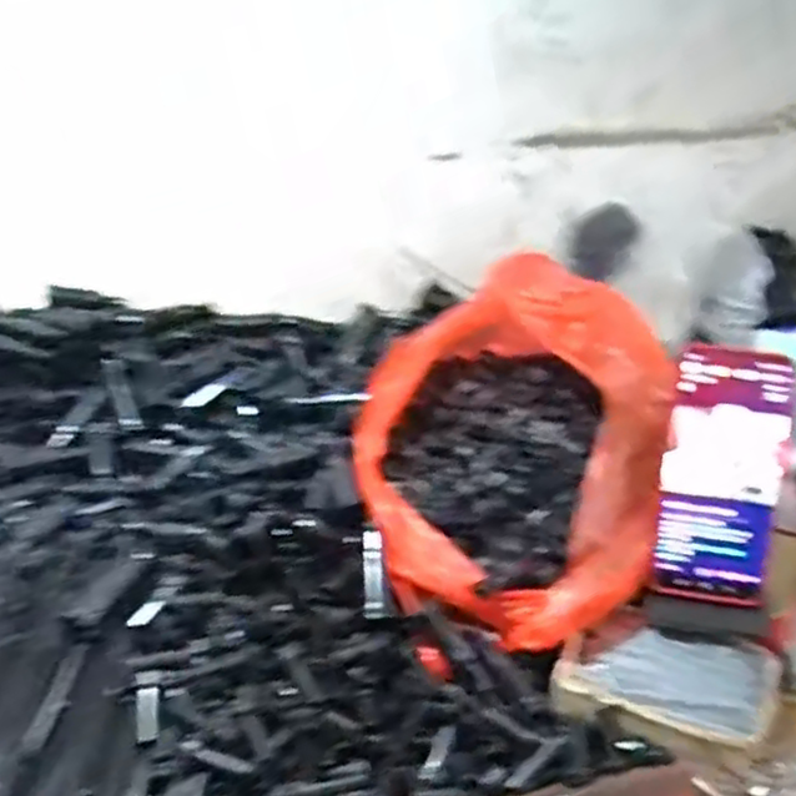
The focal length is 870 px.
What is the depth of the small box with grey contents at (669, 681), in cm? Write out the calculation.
Endpoints: (555, 668), (779, 701)
Physical size ≈ 14.5 cm
Size in pixels = √((779 − 555)² + (701 − 668)²) = 226 px
Depth = focal length × physical size ÷ size in pixels = 870 × 14.5 ÷ 226 = 55.8 cm
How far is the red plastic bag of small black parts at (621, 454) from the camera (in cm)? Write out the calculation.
Endpoints: (514, 254), (514, 654)
Physical size ≈ 27.8 cm
Size in pixels = 654 − 254 = 400 px
Depth = focal length × physical size ÷ size in pixels = 870 × 27.8 ÷ 400 = 60.5 cm
